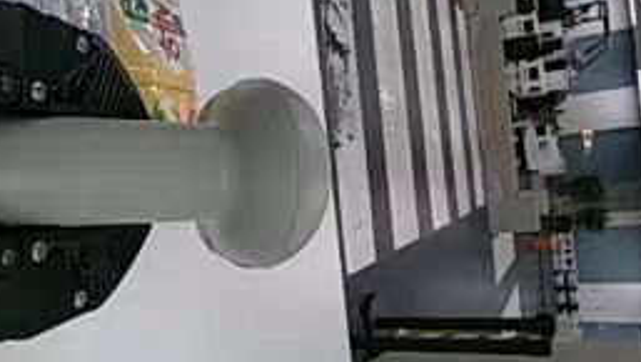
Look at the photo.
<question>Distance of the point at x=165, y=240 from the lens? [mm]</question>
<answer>I'd say 451 mm.</answer>
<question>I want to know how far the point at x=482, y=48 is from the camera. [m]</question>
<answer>Approximately 6.820 m.</answer>
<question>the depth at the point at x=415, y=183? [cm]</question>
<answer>Somewhere near 379.5 cm.</answer>
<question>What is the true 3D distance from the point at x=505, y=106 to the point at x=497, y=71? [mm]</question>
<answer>Somewhere around 487 mm.</answer>
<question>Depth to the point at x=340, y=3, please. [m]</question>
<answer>Roughly 2.835 m.</answer>
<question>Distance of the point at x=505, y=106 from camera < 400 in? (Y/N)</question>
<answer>Y.</answer>
